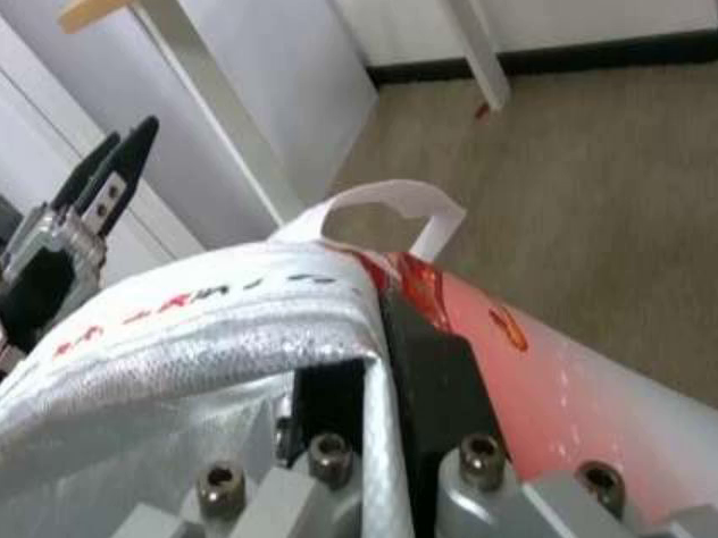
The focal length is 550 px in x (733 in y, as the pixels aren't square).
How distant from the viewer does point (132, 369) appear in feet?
0.430

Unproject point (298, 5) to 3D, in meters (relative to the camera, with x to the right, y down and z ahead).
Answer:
(-0.158, -0.502, 1.414)

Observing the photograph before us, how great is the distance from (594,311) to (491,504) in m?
0.882

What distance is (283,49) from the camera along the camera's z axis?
1397 mm

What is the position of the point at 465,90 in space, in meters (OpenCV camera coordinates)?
(0.256, -0.326, 1.380)

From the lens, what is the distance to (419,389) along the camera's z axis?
0.358 ft

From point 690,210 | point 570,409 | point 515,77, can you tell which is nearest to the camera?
point 570,409

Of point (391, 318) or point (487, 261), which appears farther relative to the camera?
point (487, 261)

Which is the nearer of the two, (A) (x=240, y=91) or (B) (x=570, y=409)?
(B) (x=570, y=409)

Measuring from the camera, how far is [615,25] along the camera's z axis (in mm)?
1068

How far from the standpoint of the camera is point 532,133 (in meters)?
1.171

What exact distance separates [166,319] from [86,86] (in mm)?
1196

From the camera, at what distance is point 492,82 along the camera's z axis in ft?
4.076

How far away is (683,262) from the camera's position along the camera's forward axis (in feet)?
2.792

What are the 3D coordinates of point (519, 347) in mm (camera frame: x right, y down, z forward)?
(47, 18, 164)

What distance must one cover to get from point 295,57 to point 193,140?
310mm

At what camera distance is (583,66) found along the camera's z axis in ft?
3.806

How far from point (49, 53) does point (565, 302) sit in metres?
1.059

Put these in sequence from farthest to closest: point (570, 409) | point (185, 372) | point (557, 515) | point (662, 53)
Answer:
point (662, 53) > point (570, 409) > point (185, 372) > point (557, 515)

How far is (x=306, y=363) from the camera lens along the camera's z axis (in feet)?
0.393

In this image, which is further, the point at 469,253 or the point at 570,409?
the point at 469,253

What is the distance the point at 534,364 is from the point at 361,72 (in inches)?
58.22

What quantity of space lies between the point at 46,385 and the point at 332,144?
142.4 cm
